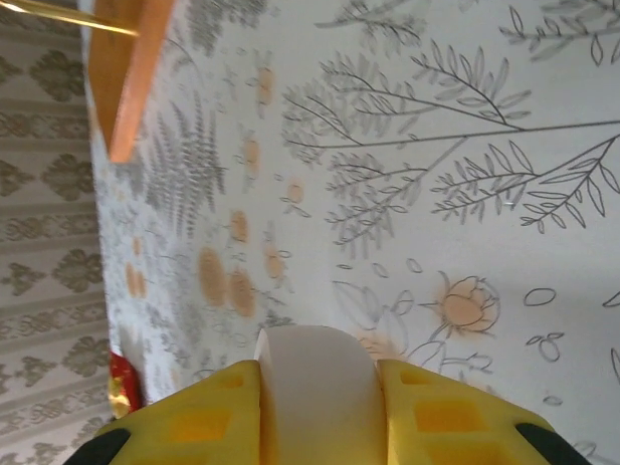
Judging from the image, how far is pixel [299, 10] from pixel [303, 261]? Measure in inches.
4.2 in
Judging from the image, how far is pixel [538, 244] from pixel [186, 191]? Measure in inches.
9.3 in
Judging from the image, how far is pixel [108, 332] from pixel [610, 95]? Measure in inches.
27.8 in
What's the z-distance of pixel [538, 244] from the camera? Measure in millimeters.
100 mm
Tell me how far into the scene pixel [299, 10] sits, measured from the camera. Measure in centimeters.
16.3 cm
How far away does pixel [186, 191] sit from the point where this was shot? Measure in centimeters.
28.1 cm
